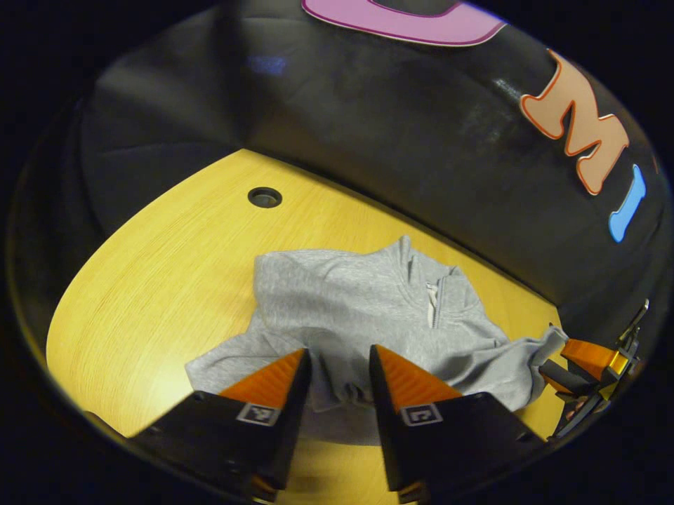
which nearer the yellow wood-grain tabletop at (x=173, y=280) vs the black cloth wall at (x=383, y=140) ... the yellow wood-grain tabletop
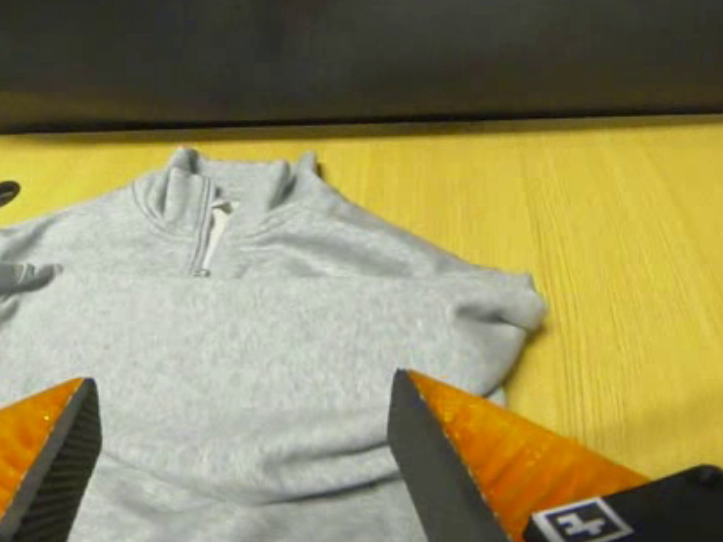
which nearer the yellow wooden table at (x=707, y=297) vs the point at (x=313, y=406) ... the point at (x=313, y=406)
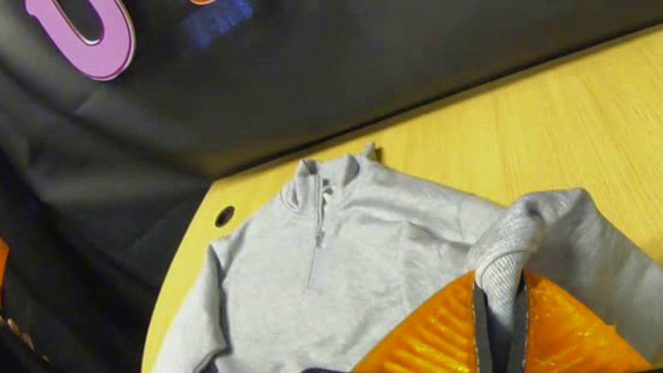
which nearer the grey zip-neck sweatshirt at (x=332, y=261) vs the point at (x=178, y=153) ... the grey zip-neck sweatshirt at (x=332, y=261)
